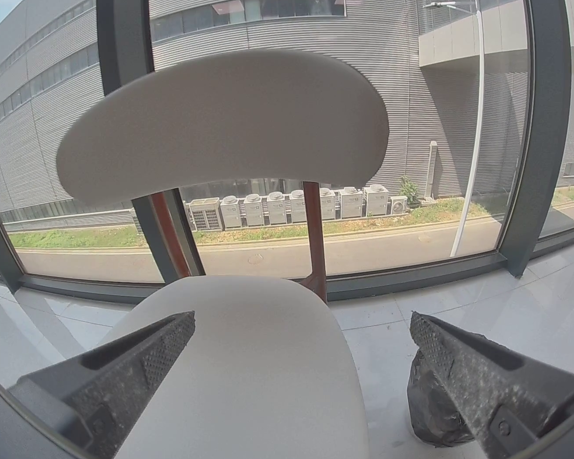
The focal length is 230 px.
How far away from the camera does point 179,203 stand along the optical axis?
29.70 inches

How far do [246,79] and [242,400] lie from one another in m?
0.345

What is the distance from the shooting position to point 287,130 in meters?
0.229

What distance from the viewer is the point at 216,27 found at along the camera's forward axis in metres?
0.498

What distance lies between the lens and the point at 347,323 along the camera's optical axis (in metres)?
0.789

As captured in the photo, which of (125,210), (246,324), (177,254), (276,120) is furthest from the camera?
(125,210)

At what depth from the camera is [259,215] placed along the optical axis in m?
0.813

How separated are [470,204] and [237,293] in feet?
3.153

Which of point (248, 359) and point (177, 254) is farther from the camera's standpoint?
point (177, 254)

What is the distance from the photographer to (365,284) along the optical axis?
0.878 metres

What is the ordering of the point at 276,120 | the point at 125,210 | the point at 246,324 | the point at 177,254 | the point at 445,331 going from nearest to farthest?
the point at 445,331, the point at 276,120, the point at 246,324, the point at 177,254, the point at 125,210

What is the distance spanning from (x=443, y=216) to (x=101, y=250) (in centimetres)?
151.9

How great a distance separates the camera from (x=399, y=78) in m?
0.569

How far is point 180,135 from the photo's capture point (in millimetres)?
247

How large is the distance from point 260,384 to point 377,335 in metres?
0.626

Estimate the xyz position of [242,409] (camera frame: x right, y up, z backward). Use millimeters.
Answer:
(-48, -192, -207)

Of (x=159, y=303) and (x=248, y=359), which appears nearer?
(x=248, y=359)

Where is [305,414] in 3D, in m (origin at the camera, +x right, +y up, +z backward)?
(0.017, -0.193, -0.202)

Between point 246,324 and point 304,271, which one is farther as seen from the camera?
point 304,271

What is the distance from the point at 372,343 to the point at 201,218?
0.748 metres

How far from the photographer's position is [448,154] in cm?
68.6

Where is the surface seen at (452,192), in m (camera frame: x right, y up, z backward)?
(0.651, 0.134, -0.757)

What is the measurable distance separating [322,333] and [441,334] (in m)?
0.248
